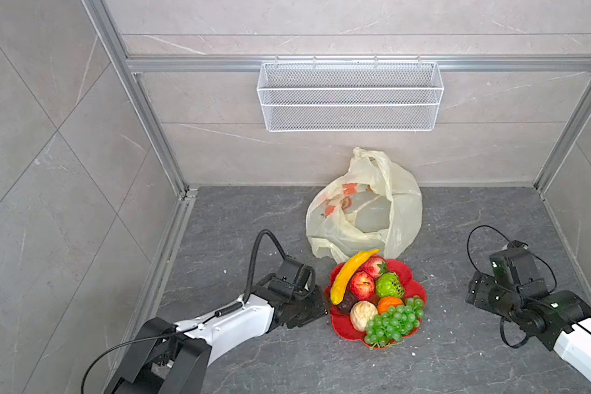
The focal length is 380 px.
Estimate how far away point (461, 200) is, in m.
1.193
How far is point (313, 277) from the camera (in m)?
0.767
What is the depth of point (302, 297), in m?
0.758
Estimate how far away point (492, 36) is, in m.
0.893
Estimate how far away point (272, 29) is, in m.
0.879
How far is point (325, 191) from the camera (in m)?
1.094
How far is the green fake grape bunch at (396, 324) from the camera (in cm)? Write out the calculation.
True span ≈ 16.2 cm
Opposite edges: (365, 341), (426, 306)
Span in the image = √((426 − 365)² + (341 − 306)²) = 70 px
Distance = focal length × true span / span in the image = 380 × 16.2 / 70 = 87.9 cm
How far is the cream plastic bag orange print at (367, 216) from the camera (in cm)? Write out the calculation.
True span ≈ 30.1 cm
Opposite edges: (328, 182), (406, 251)
Span in the image = √((406 − 328)² + (251 − 182)²) = 104 px
Distance = focal length × true span / span in the image = 380 × 30.1 / 104 = 110.0 cm
